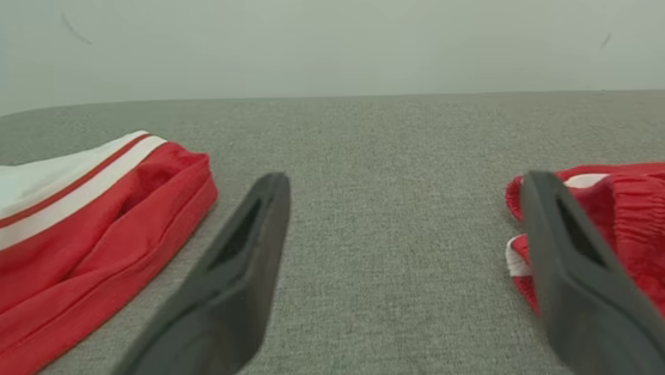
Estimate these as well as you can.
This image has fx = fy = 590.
[request] Is it point column 636, row 352 or point column 458, row 139 that's closer to the camera?
[reply] point column 636, row 352
[request] Distance from camera to point column 426, row 258: does it exceed 0.1 m?
[reply] yep
[request] What is the distance between the camera and point column 269, row 197? Report lengths in meters. Number only.
[reply] 0.101
[request] Figure out whether point column 79, row 132 or point column 471, row 132 is nearer the camera.
[reply] point column 471, row 132
[request] What is the true 3D distance from point column 512, row 324 to point column 426, row 258? Report lengths in meters. Number only.
[reply] 0.051
[request] Point column 512, row 324 is how far from the camera? Report lengths in meters. Number only.
[reply] 0.235
[request] What's the length of the vector from point column 636, row 352 to point column 471, row 132? Report lengths in meters. Number only.
[reply] 0.319
